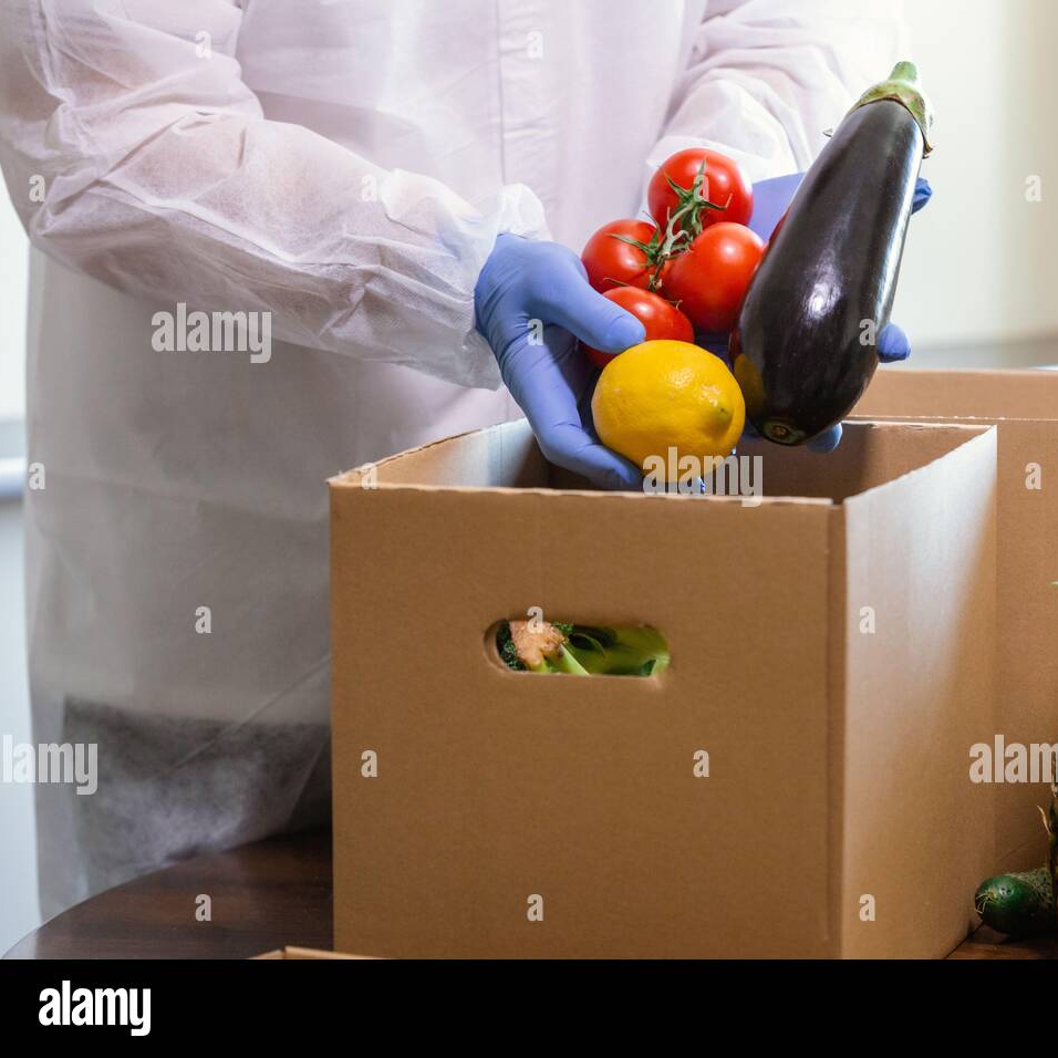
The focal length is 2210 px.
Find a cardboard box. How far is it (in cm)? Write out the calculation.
Pixel: (618, 757)
Opposite edges: (336, 734), (992, 671)
Size in the image = sqrt((992 - 336)**2 + (734 - 671)**2) = 659 px
True size ~ 30.3 cm
Distance = focal length * true size / size in the image = 2210 * 30.3 / 659 = 101.6 cm
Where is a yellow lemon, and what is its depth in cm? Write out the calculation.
Pixel: (668, 407)
Opposite edges: (593, 389), (742, 427)
Size in the image = sqrt((742 - 593)**2 + (427 - 389)**2) = 154 px
True size ~ 7.6 cm
Distance = focal length * true size / size in the image = 2210 * 7.6 / 154 = 109.1 cm
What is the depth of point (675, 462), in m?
1.109
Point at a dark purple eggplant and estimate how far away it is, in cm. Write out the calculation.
Pixel: (833, 269)
Opposite edges: (770, 439), (909, 62)
Size in the image = sqrt((909 - 770)**2 + (439 - 62)**2) = 402 px
True size ~ 20.3 cm
Distance = focal length * true size / size in the image = 2210 * 20.3 / 402 = 111.6 cm
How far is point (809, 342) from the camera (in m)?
1.096
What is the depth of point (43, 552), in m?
1.543
